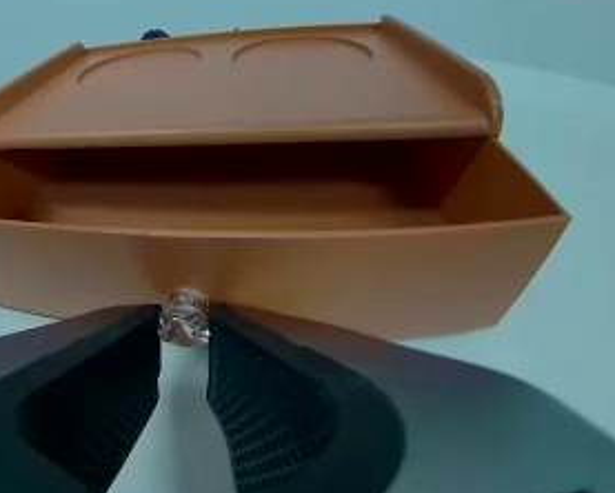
At what distance from the camera does the drawer seen at (234, 245) appear? Measure in inches. A rough figure will do. Digits only.
Answer:
4
For the spot at pixel (331, 129) and the spot at pixel (227, 265), which is farther from the camera?
Answer:
spot at pixel (331, 129)
Camera-to-spot at pixel (25, 92) range? Measure in inches. A rough figure will do. Digits only.
Answer:
5
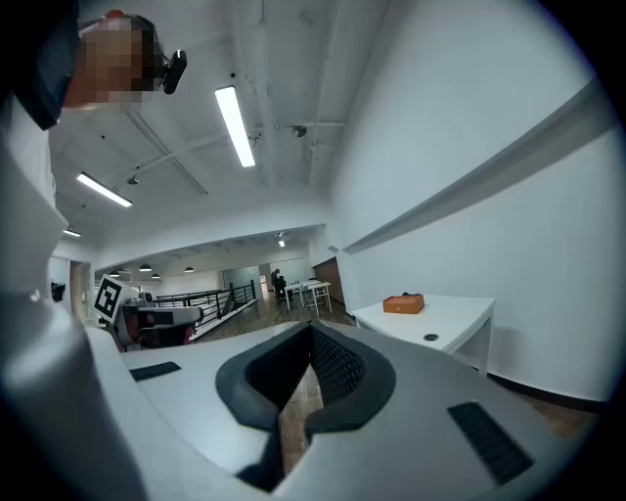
At what distance from the camera does the spot at pixel (437, 234) appear? Measure in inches. A rough figure will do. Digits only.
Answer:
41
For the box seen at (403, 304) and the spot at pixel (258, 165), which is farther from the camera?
Answer:
spot at pixel (258, 165)
Camera-to-spot at pixel (401, 153) range? Measure in inches. A rough figure will do. Digits only.
Answer:
41
